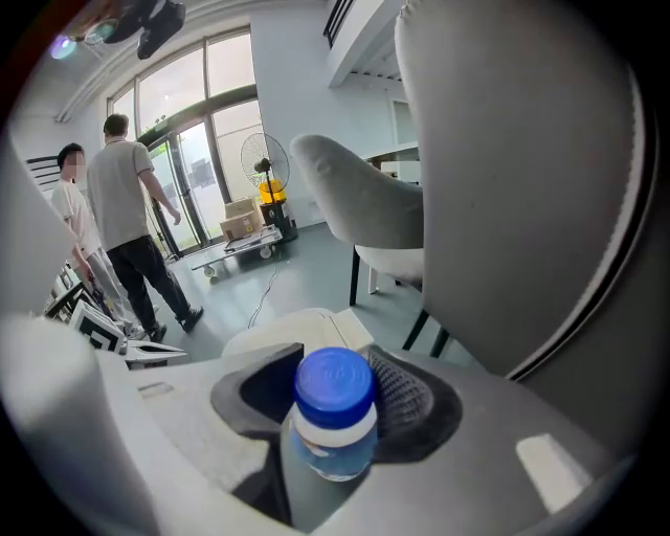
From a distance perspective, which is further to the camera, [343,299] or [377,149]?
[377,149]

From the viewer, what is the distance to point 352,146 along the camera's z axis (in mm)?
2419

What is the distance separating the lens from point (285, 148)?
216.9cm

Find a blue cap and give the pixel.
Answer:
(333, 382)

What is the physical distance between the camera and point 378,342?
68.7cm

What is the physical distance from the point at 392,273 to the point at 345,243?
136.2 cm

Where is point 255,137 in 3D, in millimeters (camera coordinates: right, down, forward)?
(-1384, -2234, 2089)

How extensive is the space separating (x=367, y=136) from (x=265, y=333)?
3379 millimetres

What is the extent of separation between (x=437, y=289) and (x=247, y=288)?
138.6cm

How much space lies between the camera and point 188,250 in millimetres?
2583

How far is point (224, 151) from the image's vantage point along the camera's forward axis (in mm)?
2076

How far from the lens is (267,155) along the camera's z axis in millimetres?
2185

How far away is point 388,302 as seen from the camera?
0.894m

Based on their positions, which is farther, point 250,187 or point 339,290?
point 250,187

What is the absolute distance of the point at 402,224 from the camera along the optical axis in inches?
10.98

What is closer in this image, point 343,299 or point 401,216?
point 401,216

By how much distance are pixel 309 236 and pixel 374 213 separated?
2.001m

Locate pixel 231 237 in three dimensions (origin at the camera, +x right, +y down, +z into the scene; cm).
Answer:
(-152.5, -45.0, 204.3)
